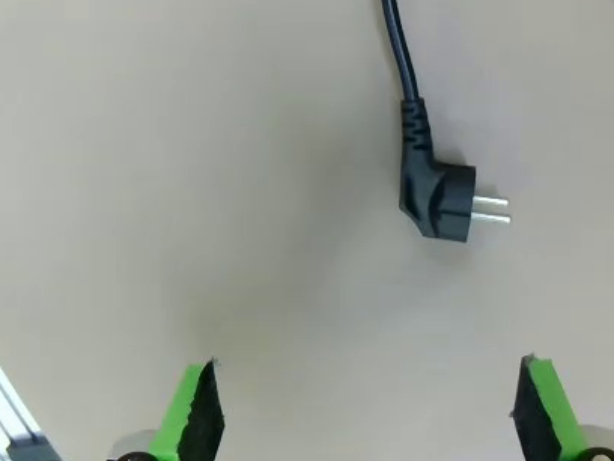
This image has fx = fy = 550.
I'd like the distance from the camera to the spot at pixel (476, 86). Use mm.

250 millimetres

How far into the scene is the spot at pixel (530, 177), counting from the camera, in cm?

25.9 centimetres

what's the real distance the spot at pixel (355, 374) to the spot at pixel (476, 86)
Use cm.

16.0 centimetres

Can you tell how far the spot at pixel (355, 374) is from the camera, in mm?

282 millimetres

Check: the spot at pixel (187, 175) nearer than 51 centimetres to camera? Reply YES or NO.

YES

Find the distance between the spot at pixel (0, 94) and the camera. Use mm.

252 millimetres

